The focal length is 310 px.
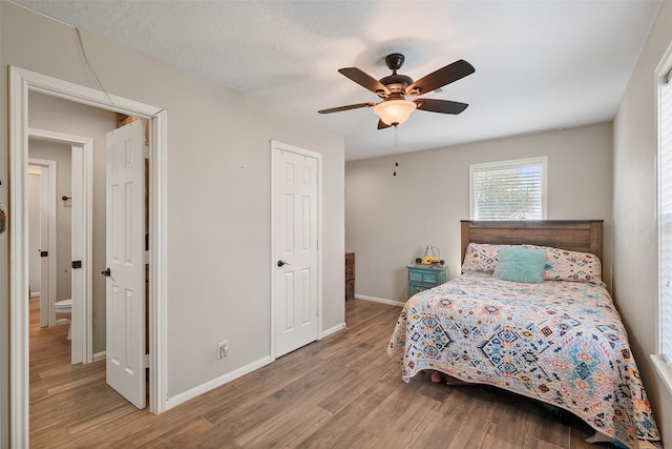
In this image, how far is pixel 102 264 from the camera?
3.14 metres

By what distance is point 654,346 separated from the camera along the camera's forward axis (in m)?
1.70

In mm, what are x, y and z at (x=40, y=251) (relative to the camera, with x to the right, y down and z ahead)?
(-4187, 387, 4383)

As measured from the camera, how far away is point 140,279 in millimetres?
2232

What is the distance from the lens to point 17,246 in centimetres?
162

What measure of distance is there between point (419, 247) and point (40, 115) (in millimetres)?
4713

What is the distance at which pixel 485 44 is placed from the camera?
6.44ft

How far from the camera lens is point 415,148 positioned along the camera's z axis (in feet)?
15.7

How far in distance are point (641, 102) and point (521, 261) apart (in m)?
1.83

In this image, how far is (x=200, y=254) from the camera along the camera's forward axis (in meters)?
2.46

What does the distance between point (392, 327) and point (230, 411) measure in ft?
7.80

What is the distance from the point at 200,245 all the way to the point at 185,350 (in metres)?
0.80

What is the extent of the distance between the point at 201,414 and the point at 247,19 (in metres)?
2.58

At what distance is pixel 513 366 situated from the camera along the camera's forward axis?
7.20 ft

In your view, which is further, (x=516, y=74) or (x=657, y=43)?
(x=516, y=74)

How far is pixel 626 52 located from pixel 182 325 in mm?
3637

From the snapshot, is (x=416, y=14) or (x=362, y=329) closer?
(x=416, y=14)

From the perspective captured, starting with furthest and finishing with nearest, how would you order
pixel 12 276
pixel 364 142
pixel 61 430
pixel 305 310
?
pixel 364 142
pixel 305 310
pixel 61 430
pixel 12 276

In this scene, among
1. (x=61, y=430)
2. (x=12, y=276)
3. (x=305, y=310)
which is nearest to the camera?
(x=12, y=276)

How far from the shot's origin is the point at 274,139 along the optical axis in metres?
3.07

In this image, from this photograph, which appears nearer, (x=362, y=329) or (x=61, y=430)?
(x=61, y=430)

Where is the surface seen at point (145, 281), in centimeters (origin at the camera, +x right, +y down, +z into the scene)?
(-141, 42, 229)

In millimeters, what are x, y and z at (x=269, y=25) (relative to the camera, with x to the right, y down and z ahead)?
(-385, -1146, 1787)
